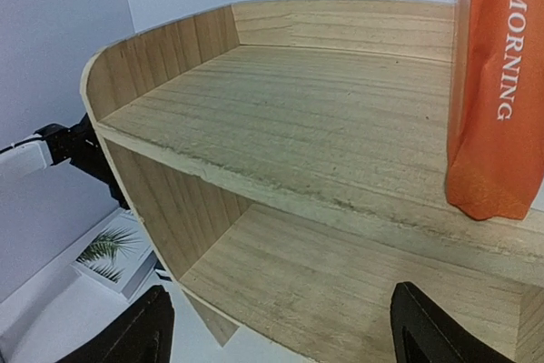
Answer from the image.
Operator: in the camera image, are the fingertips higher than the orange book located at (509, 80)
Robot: No
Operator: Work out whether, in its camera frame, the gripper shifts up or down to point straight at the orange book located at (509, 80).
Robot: Up
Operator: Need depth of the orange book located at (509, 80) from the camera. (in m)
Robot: Roughly 0.075 m
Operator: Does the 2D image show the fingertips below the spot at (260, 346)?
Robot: No
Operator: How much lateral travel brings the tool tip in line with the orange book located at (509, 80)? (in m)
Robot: Right 0.068 m
